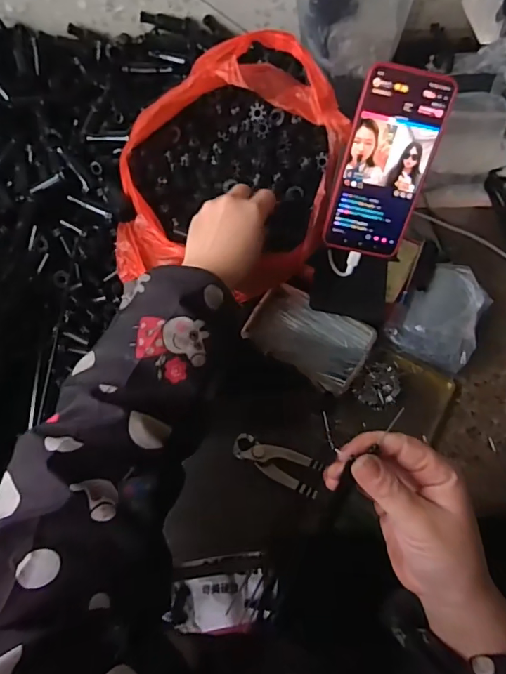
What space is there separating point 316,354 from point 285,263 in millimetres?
107

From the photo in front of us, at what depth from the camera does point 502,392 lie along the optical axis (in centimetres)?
53.1

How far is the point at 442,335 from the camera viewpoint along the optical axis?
0.510 m

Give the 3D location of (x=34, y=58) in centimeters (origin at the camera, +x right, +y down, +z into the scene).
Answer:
(-28.0, -35.7, 61.6)

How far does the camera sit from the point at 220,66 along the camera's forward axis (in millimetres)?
474

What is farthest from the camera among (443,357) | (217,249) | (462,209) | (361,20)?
(462,209)

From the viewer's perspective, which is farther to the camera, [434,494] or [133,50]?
[133,50]

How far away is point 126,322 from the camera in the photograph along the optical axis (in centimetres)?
37.1

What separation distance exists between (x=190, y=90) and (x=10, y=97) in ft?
0.790

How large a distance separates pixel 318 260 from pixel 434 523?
12.24 inches

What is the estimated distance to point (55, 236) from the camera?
0.536m

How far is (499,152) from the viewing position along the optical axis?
671 mm

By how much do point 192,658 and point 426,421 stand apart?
32.2 cm

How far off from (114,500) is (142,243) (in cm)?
30.1

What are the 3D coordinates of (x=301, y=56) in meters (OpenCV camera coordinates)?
(0.047, -0.277, 0.474)

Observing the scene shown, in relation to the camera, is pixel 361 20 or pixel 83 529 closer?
pixel 83 529

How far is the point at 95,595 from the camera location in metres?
0.255

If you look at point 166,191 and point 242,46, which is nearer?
point 242,46

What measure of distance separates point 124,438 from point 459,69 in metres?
0.684

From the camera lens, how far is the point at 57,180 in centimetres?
54.5

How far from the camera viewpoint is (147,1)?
637 millimetres

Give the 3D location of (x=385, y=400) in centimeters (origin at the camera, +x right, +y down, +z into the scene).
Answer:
(14.0, 6.7, 51.0)

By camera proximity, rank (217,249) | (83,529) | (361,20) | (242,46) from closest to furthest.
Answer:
1. (83,529)
2. (217,249)
3. (242,46)
4. (361,20)
